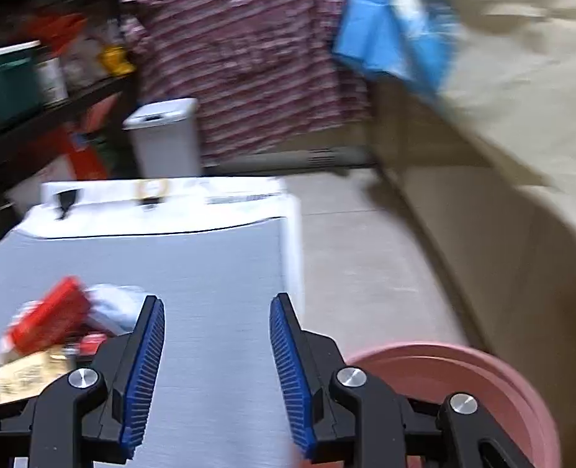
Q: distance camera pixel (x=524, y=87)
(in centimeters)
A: Somewhere near 32.9 centimeters.
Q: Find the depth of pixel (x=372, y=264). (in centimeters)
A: It's about 93.9 centimeters away.
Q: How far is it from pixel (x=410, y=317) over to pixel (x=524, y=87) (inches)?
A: 21.5 inches or so.
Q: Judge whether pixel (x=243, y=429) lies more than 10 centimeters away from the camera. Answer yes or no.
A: Yes.
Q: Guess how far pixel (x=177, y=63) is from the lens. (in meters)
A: Its depth is about 1.165 meters.
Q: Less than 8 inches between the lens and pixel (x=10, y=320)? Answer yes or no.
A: No.
